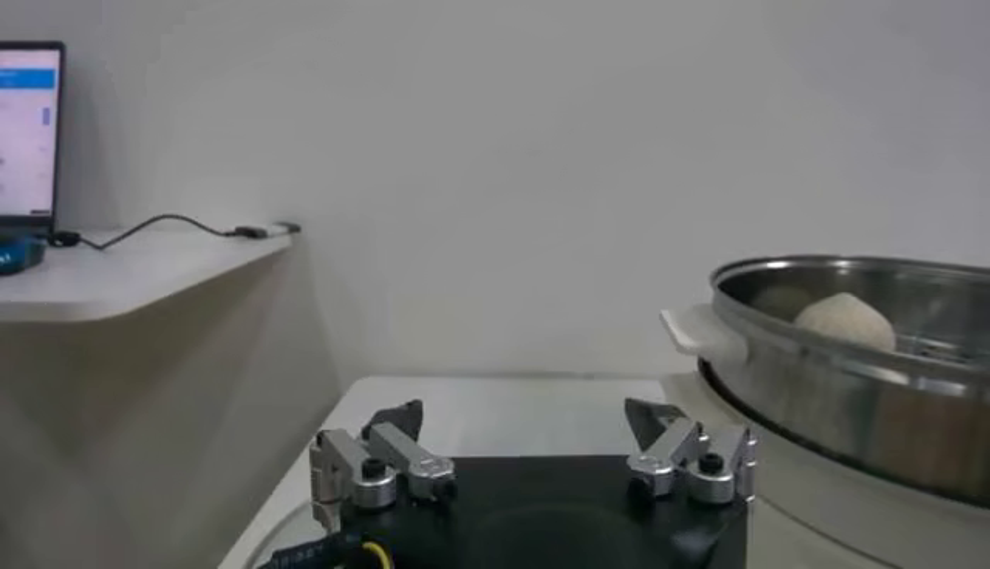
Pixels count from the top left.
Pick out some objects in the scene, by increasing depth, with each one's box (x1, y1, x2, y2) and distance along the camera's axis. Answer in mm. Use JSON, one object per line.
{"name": "metal steamer pot", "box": [662, 257, 990, 507], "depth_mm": 266}
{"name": "blue object", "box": [0, 237, 46, 277], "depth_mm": 481}
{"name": "laptop", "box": [0, 40, 65, 238], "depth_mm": 686}

